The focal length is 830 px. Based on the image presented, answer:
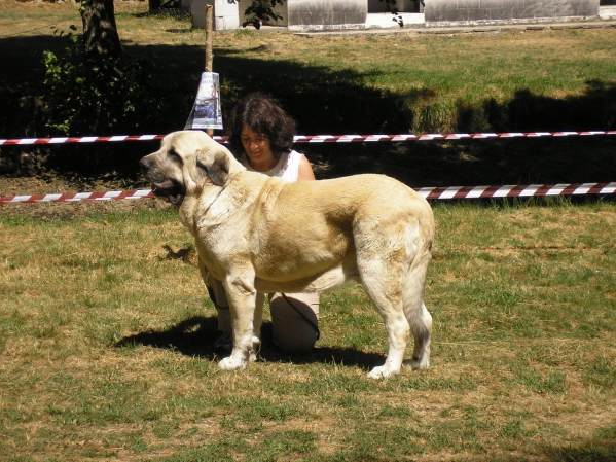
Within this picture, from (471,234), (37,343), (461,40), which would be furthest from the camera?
(461,40)

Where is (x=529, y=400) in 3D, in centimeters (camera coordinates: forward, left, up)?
(531, -142, -109)

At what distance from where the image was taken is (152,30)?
23216 millimetres

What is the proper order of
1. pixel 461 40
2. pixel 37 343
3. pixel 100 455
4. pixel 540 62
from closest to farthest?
1. pixel 100 455
2. pixel 37 343
3. pixel 540 62
4. pixel 461 40

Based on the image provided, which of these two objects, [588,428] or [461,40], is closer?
[588,428]

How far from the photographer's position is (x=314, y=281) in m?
5.69

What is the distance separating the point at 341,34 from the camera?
2330cm

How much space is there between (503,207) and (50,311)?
590 centimetres

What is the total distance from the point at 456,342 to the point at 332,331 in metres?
1.03

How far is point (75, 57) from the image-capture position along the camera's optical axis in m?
13.2

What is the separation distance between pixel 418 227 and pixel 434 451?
146 centimetres

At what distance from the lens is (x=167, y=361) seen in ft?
19.8

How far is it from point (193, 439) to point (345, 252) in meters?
1.60

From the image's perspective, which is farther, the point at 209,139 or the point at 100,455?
the point at 209,139

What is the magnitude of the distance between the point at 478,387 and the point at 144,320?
2958mm

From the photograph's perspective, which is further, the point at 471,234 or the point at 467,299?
the point at 471,234

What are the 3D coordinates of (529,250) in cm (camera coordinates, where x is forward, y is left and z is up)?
(910, -243, -21)

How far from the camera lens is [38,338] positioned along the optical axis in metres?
6.56

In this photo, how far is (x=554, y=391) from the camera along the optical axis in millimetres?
5442

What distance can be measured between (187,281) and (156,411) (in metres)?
3.20

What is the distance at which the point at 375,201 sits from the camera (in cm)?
534

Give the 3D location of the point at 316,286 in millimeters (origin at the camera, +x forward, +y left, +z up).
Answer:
(5703, -57, -382)

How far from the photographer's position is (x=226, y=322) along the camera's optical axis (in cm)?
632
